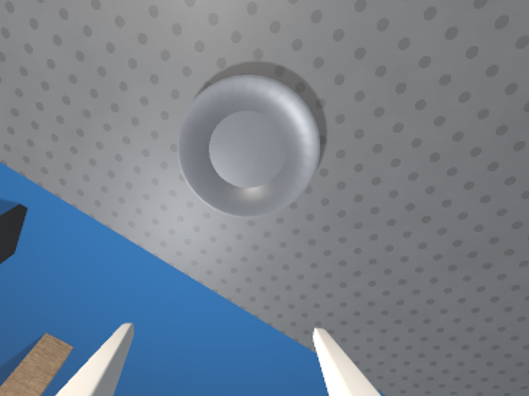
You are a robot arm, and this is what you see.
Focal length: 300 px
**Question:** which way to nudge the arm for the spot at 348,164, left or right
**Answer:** right

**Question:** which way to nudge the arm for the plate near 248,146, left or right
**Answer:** right

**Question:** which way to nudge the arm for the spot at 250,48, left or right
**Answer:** right

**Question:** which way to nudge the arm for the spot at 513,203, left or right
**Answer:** right

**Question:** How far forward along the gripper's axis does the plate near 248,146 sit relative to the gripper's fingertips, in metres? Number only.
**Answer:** 0.256

